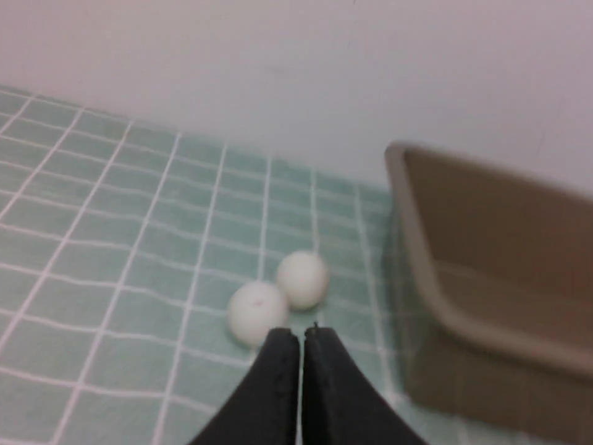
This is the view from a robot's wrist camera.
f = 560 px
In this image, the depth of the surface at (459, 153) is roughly 59 cm.
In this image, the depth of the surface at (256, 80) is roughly 55 cm.
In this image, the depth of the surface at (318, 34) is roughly 52 cm.
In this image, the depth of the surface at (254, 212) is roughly 49 cm.
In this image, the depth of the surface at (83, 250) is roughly 39 cm.
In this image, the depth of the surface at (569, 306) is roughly 52 cm.
